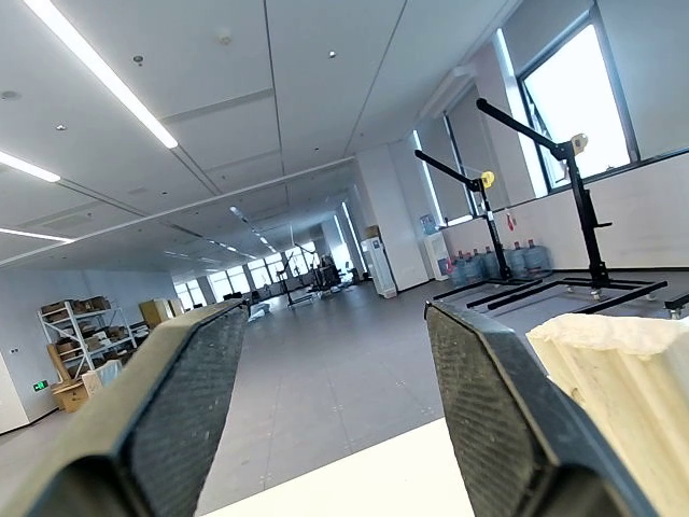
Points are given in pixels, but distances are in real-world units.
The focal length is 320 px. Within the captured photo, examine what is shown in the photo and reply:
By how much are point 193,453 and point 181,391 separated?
0.58 inches

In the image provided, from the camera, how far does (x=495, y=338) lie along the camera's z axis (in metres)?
0.066

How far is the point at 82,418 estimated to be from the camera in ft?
0.167

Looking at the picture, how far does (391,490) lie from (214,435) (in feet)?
1.231

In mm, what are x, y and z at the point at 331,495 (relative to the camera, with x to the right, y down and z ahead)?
(-16, 262, 402)

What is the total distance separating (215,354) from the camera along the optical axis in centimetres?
7.6

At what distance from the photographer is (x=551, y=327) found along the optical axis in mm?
109

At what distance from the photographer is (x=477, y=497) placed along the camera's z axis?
0.227 feet

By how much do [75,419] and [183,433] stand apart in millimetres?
18

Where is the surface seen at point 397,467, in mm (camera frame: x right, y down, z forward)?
(67, 234, 413)

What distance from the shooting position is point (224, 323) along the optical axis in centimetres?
8.1

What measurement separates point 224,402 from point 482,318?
6.6 cm

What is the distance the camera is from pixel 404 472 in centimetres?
40.1

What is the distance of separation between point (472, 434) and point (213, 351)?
0.197 ft

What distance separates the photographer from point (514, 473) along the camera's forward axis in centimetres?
5.5

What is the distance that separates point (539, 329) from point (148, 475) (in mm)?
115

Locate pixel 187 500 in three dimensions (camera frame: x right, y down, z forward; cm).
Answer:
(-3.1, 4.3, 6.4)

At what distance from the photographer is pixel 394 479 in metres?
0.394
